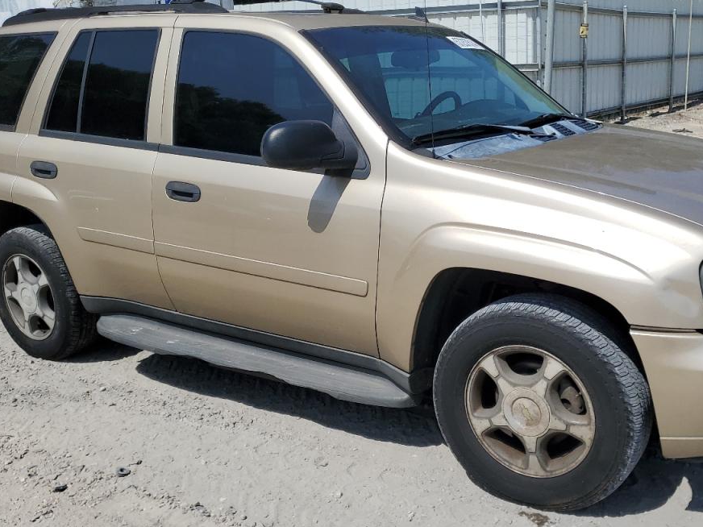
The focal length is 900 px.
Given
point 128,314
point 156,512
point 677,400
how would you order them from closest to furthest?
point 677,400
point 156,512
point 128,314

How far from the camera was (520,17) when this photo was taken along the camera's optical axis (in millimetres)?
14821

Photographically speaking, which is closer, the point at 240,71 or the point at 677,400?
the point at 677,400

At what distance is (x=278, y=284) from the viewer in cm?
390

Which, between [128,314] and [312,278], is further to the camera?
[128,314]

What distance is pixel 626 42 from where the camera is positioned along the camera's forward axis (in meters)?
17.9

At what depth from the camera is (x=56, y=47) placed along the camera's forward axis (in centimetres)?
489

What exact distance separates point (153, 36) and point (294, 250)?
142 cm

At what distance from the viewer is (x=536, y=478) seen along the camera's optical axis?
10.9 feet

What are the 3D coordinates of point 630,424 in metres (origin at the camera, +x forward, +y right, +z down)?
(3.05, 0.96, 0.55)

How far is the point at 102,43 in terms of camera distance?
15.3 ft

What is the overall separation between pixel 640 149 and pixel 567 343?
3.96 ft

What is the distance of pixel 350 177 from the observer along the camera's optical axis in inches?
144

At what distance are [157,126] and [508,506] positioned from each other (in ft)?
7.77

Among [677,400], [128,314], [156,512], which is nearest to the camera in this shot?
[677,400]

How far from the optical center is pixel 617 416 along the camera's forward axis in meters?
3.06

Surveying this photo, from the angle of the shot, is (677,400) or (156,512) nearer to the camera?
(677,400)

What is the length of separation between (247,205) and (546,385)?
1507 mm

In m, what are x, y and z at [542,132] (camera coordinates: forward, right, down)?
(4.06, 0.87, -0.60)

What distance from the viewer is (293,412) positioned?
14.5 feet

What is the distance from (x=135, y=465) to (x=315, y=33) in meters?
2.05

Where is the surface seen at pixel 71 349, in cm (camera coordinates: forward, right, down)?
(511, -156, 48)

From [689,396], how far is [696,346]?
178mm
